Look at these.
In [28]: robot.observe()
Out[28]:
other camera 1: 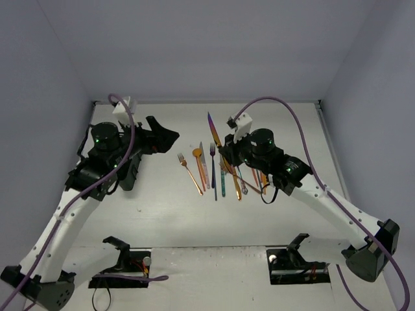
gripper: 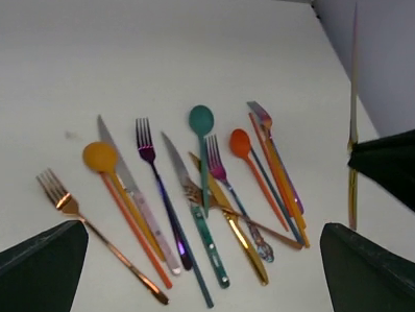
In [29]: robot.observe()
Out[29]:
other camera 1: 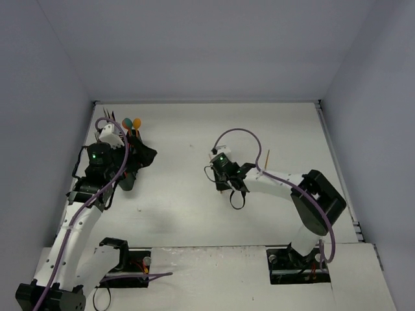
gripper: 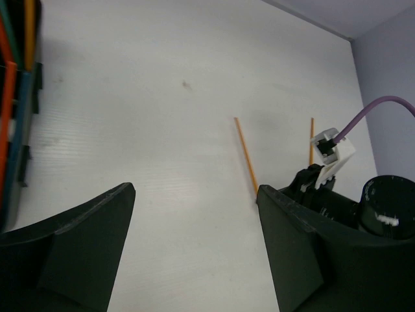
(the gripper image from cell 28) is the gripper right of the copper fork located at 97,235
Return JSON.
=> {"estimate": true}
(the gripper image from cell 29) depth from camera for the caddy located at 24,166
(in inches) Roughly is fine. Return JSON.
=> {"estimate_in": 10}
